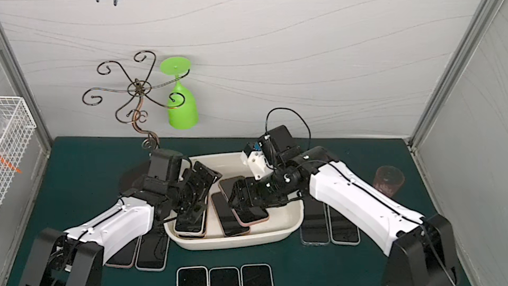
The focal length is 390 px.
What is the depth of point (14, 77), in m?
1.04
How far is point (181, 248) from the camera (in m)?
0.98
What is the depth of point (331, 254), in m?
1.02
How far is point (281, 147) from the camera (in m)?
0.73
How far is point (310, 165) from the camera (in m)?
0.66
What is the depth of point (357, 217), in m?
0.59
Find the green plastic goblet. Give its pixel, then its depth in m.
(183, 112), 1.015 m
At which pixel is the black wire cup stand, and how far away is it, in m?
(131, 111), 0.843 m
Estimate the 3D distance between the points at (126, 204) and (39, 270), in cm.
18.6
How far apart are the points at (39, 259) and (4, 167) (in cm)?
28.6
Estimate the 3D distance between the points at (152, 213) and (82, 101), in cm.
35.6
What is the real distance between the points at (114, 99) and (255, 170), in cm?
35.8
